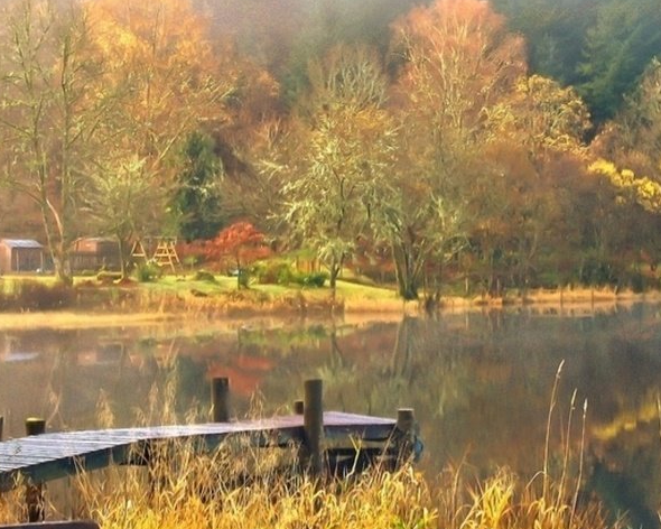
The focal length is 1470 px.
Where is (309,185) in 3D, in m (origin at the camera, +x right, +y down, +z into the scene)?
(-0.57, -2.18, 40.50)

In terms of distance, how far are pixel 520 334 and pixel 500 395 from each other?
1099 cm

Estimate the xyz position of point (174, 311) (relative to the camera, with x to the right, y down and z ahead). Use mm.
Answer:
(-3804, 1126, 36074)

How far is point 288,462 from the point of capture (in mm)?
12841

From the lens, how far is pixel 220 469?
10.7 metres

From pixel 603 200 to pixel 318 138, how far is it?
948cm

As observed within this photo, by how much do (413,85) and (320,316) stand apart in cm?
1572

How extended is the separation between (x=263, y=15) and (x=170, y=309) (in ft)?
97.7

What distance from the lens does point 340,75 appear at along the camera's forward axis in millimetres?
52090

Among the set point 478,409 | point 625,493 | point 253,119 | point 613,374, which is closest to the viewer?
point 625,493

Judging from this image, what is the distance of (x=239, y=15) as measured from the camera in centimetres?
6310

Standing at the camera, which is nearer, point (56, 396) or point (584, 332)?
point (56, 396)

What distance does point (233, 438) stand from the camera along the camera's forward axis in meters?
12.1

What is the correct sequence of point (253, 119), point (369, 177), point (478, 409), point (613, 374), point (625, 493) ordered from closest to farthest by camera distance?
1. point (625, 493)
2. point (478, 409)
3. point (613, 374)
4. point (369, 177)
5. point (253, 119)

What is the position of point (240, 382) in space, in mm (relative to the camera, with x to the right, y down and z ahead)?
(-1381, 1809, 22737)

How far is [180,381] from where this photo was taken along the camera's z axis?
2258 cm

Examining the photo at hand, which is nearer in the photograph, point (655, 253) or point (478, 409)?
point (478, 409)

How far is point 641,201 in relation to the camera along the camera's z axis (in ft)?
151

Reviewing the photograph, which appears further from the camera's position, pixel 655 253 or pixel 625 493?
pixel 655 253

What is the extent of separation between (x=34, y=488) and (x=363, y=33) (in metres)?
55.0

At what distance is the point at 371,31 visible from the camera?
63.7 m

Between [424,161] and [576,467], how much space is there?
27.8 m

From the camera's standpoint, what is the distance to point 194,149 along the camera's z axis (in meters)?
47.8
